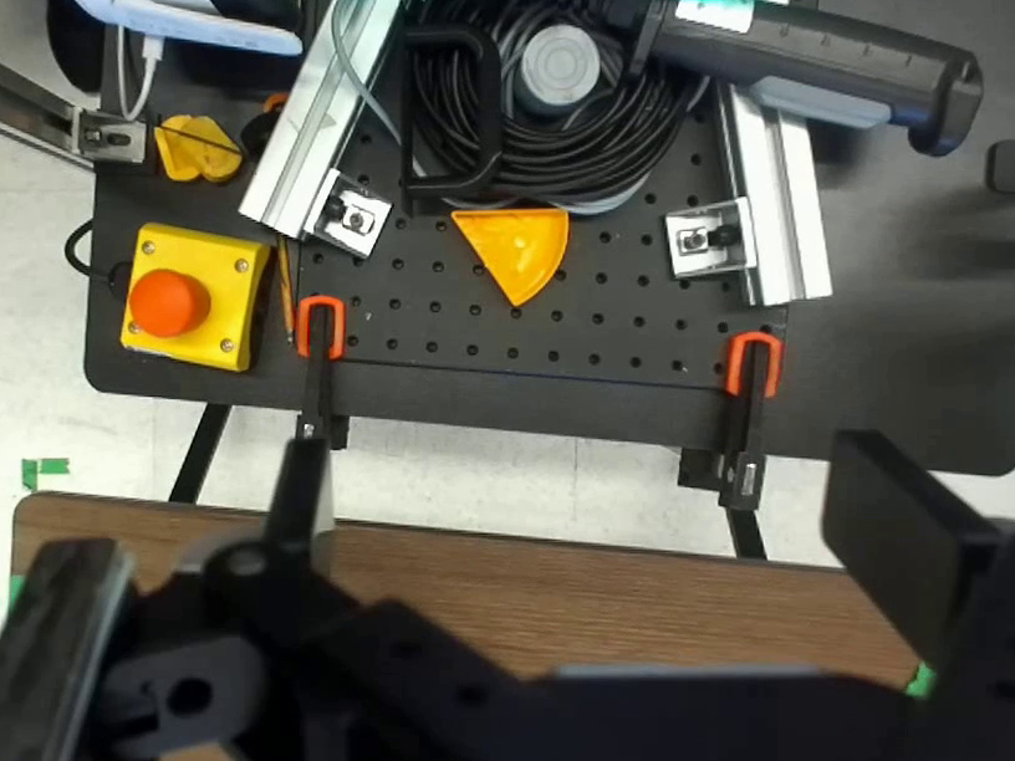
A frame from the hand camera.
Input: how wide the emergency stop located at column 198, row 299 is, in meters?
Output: about 0.079 meters
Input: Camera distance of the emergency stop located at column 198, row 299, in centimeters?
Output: about 57.1 centimeters
